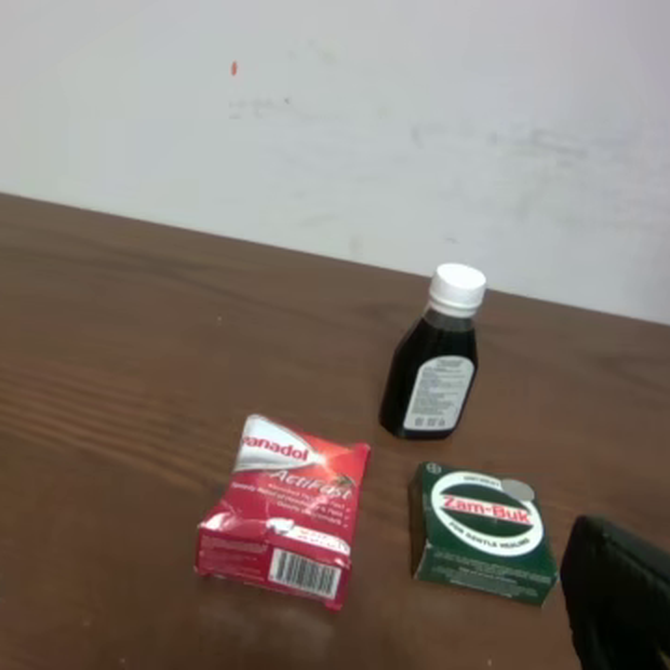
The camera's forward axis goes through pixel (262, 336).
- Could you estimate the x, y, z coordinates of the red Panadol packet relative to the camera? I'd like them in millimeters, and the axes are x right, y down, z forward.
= (6, 85, 267)
